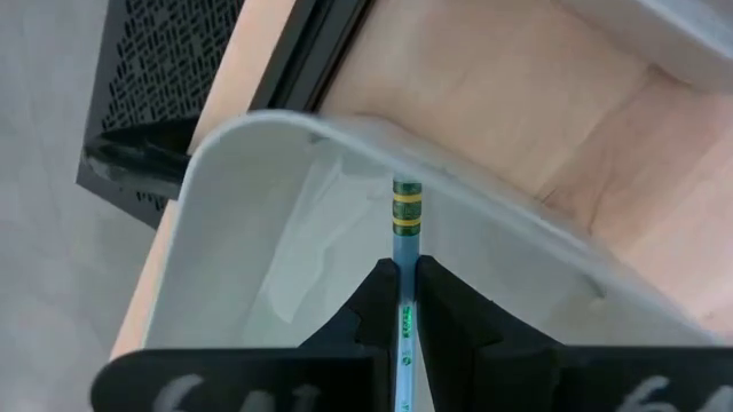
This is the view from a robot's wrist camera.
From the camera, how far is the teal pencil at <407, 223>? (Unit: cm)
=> 9.7 centimetres
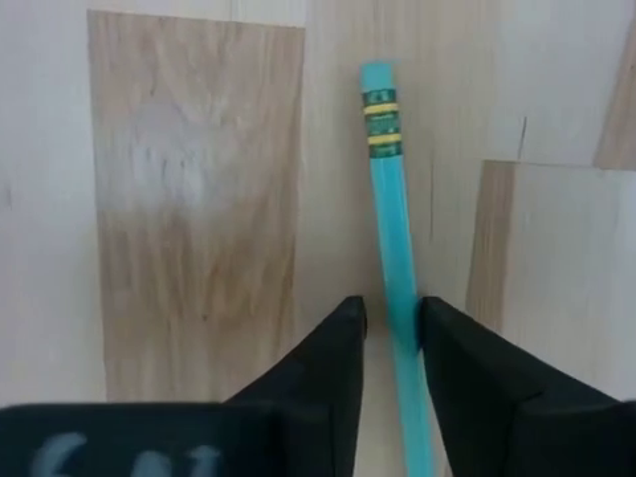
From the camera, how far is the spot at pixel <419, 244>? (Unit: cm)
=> 10.7 centimetres
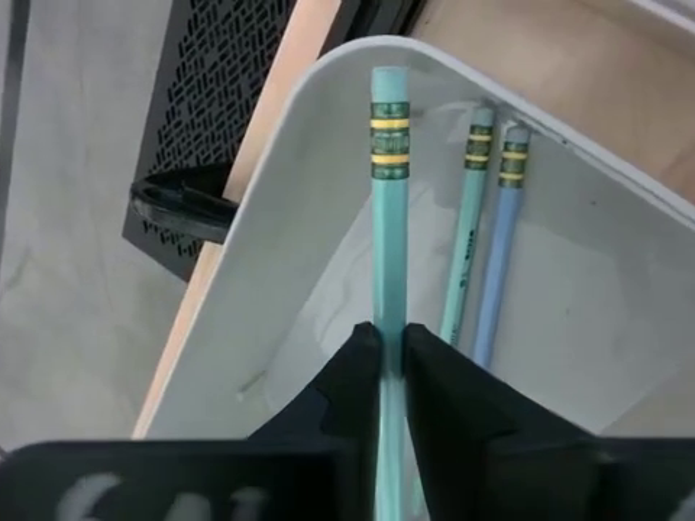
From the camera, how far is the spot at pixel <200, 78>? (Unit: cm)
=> 53.4 centimetres
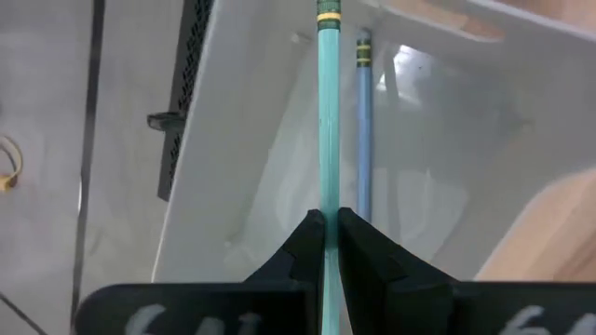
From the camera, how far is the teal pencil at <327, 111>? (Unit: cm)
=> 9.9 centimetres
